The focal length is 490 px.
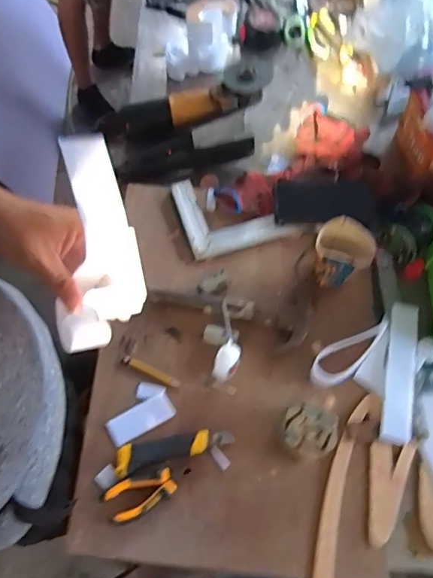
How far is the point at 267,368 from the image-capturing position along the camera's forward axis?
0.750 metres

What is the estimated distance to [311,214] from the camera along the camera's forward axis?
889 millimetres

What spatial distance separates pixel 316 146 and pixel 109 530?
0.736 meters

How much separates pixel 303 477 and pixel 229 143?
22.38 inches

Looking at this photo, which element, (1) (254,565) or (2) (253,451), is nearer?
(1) (254,565)

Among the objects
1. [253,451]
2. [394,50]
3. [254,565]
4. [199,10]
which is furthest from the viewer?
[199,10]

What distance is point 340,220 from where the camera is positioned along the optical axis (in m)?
0.761

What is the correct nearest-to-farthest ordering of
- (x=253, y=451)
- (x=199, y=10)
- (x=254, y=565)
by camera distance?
(x=254, y=565) → (x=253, y=451) → (x=199, y=10)

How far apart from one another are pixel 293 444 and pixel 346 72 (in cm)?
76.3

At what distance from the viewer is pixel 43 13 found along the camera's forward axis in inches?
67.81

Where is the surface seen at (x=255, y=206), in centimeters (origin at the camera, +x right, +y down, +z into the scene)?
(6.7, -14.1, 88.1)

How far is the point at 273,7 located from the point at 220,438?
35.31 inches

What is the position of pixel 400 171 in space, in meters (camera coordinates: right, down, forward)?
(0.324, -0.205, 0.924)

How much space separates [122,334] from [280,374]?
0.820 ft

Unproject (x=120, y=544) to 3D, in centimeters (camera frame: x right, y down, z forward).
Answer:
(-12.5, 33.3, 61.3)

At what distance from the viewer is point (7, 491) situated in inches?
18.60

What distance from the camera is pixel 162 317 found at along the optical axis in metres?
0.765

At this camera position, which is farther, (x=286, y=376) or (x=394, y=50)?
(x=394, y=50)

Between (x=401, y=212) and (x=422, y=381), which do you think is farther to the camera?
(x=401, y=212)

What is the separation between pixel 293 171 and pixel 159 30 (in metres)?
0.441

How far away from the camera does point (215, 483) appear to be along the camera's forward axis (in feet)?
2.155

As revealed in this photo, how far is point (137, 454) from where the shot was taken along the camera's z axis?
0.668 m

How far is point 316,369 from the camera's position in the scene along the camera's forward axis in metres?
0.721
